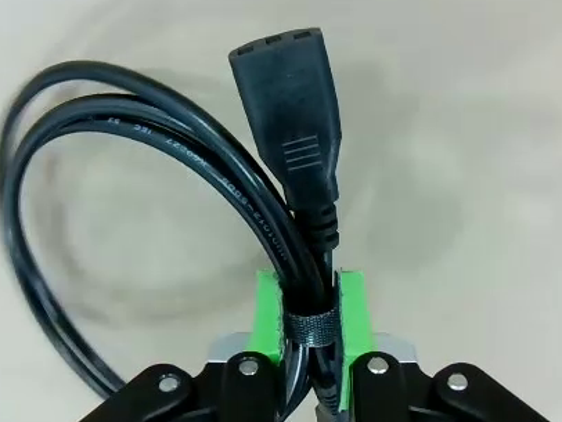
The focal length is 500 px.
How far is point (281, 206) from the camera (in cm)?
13.4
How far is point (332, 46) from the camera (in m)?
0.19
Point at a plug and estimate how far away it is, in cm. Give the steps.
Pixel: (287, 116)
Opposite edges: (261, 159), (341, 136)
Size in pixels = sqrt((341 - 261)^2 + (159 - 136)^2) = 83 px
Physical size: about 2.0 cm
Distance = focal length * physical size / size in pixels = 500 * 2.0 / 83 = 12.0 cm
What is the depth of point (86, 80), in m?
0.19
